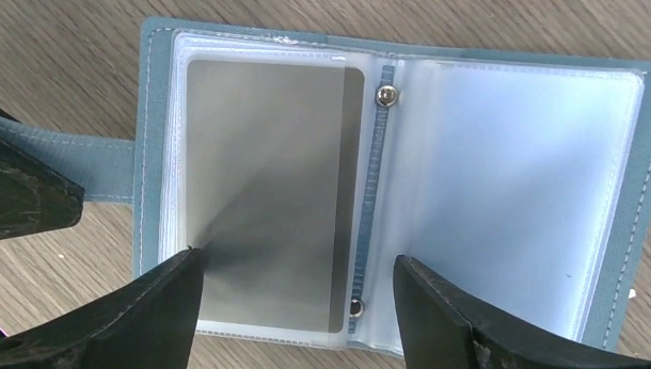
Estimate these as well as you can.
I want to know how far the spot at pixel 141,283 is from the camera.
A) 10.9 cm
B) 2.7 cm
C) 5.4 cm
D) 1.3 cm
A
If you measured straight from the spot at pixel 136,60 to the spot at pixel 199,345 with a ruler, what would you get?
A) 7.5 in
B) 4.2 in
B
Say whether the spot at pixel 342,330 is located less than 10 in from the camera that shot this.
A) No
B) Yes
B
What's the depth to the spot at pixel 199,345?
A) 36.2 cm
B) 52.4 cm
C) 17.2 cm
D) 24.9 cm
C
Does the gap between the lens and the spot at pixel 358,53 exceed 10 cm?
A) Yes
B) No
A
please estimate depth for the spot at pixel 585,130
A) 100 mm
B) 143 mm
B
